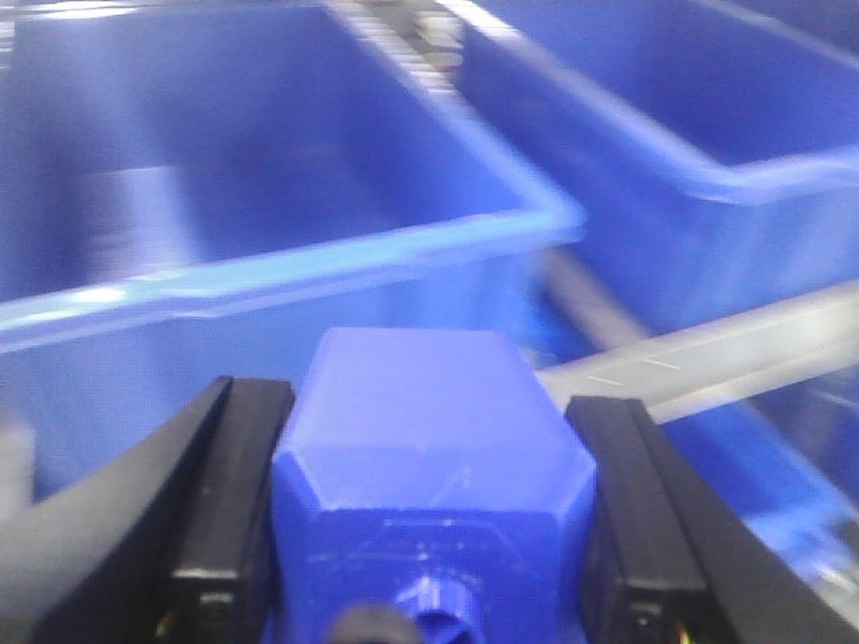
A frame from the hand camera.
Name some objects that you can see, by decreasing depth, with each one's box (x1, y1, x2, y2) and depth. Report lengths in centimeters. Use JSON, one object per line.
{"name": "blue plastic bin", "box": [443, 0, 859, 331], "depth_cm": 83.7}
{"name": "blue plastic bin", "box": [0, 3, 580, 496], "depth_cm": 69.8}

